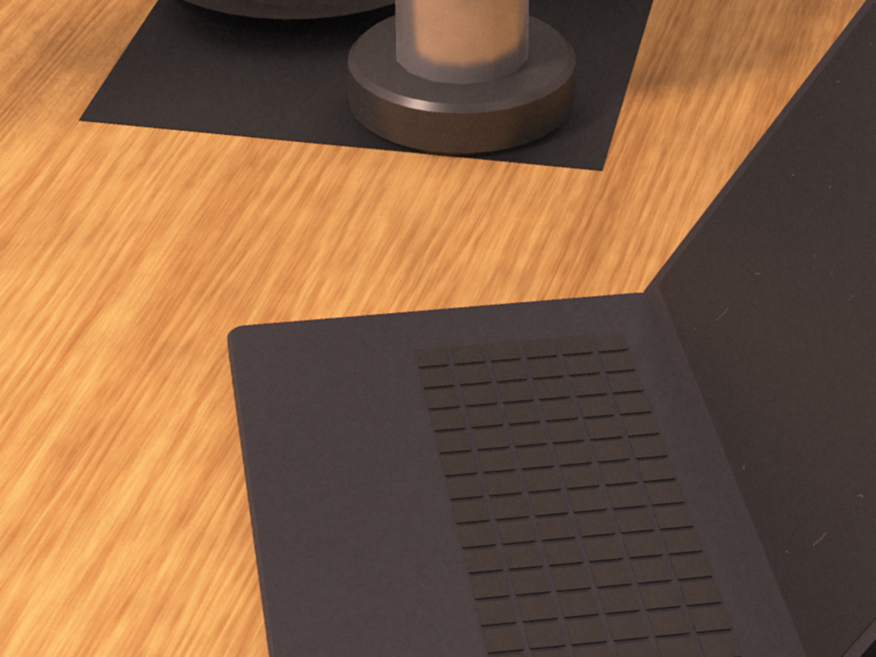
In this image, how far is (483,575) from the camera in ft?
3.879

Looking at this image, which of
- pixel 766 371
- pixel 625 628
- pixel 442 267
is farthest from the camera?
pixel 442 267

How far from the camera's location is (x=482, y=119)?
1.517 m

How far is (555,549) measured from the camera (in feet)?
3.930

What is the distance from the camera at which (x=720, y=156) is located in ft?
5.027

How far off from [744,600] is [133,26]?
0.695 metres

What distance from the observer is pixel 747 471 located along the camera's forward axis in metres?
1.224

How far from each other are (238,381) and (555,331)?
171 mm

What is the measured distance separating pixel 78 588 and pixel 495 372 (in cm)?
25.4

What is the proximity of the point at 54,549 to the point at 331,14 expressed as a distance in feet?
1.788

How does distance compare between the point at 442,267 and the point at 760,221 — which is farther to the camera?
the point at 442,267

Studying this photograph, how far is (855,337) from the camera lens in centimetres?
119.0

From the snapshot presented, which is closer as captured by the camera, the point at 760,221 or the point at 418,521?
the point at 418,521

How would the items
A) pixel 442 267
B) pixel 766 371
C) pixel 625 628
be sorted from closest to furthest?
pixel 625 628 < pixel 766 371 < pixel 442 267

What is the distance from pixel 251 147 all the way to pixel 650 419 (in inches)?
14.75

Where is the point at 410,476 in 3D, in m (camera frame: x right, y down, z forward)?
(-0.014, 0.073, 1.248)

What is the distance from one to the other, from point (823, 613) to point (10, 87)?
712mm

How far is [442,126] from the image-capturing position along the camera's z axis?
151.9cm

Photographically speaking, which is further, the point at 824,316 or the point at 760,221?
the point at 760,221

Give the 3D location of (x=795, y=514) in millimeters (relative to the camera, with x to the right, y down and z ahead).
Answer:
(164, 86, 1175)

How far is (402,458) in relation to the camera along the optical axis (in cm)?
126.0

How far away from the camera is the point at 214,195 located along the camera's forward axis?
4.914 feet

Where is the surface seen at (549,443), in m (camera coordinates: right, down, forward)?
(0.056, 0.057, 1.270)
